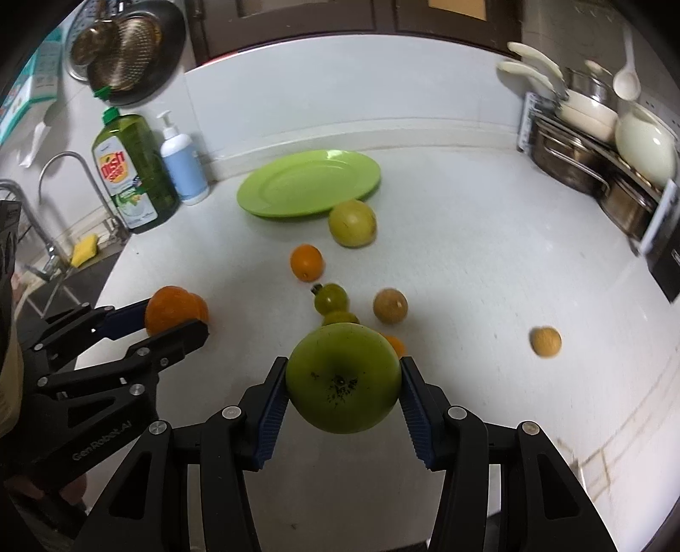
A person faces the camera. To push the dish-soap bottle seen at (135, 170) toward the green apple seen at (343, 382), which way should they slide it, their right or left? Left
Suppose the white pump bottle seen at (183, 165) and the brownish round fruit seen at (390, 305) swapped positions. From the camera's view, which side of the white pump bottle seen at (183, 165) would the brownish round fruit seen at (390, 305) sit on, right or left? Left
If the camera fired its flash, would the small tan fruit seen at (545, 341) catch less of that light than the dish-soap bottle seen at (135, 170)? No
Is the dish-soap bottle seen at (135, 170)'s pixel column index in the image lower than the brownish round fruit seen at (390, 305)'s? Yes
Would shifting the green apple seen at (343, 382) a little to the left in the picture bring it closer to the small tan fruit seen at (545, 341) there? No
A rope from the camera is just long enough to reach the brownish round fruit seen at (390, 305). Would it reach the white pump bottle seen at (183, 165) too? No
